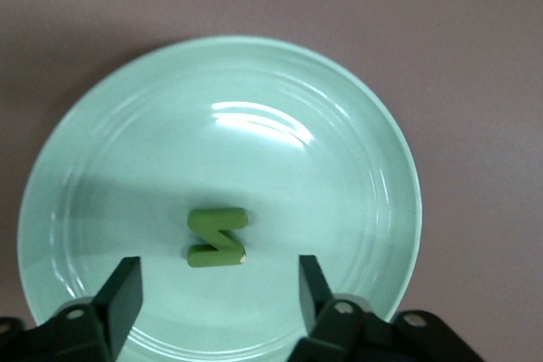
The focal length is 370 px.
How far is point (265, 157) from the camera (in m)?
0.191
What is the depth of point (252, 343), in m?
0.205
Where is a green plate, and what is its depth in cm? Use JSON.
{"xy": [253, 123], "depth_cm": 18.6}
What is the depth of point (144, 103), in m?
0.169
